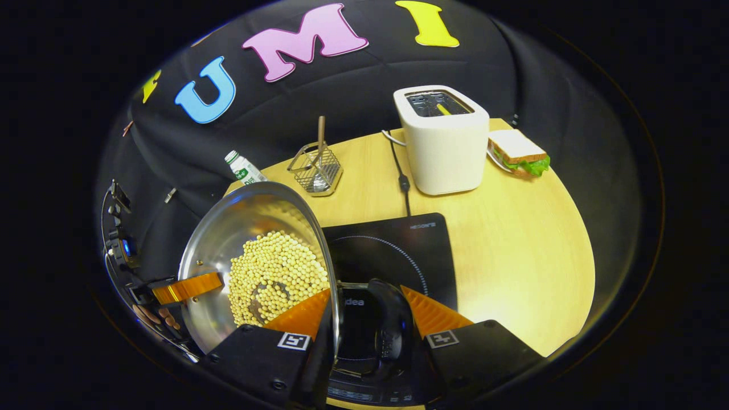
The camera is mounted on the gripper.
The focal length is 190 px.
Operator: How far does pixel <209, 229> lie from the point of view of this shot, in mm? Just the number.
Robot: 187
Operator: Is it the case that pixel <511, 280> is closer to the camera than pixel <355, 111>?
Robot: Yep.
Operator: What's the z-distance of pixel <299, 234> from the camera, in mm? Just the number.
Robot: 197
